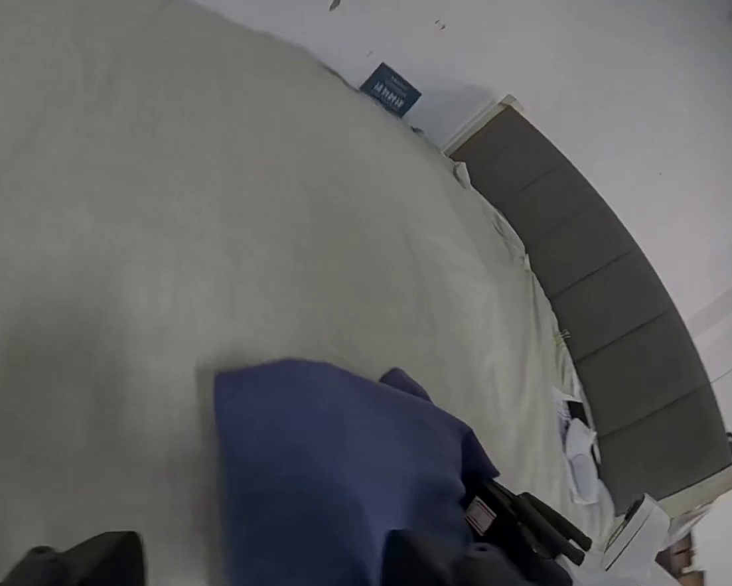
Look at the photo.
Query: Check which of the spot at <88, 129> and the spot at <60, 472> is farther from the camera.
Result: The spot at <88, 129> is further away.
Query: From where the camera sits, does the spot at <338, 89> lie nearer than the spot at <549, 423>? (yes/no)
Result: no
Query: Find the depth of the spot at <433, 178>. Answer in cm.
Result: Roughly 74.3 cm from the viewpoint.
